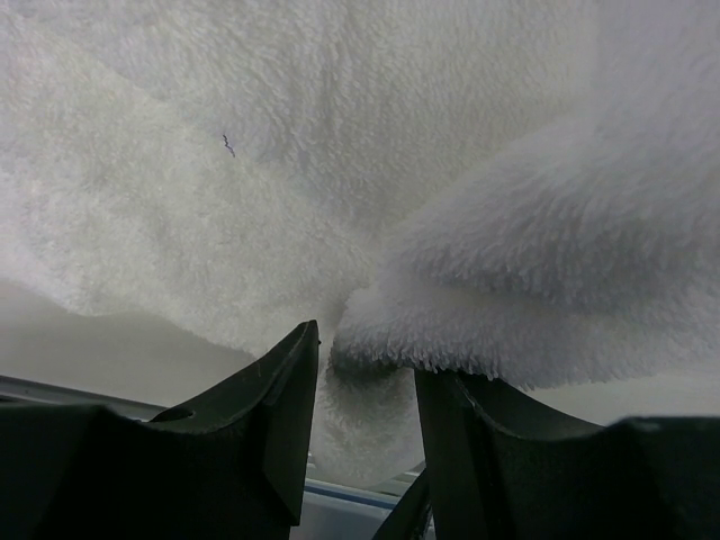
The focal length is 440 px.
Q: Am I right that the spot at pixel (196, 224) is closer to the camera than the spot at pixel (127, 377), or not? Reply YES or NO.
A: YES
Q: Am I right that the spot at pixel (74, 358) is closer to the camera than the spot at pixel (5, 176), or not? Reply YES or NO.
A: NO
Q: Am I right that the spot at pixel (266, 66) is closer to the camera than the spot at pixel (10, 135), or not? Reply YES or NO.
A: YES
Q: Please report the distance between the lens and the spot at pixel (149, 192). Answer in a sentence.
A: Its depth is about 16.5 cm.
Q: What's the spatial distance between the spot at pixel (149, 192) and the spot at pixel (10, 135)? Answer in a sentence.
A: That's roughly 4.9 cm.
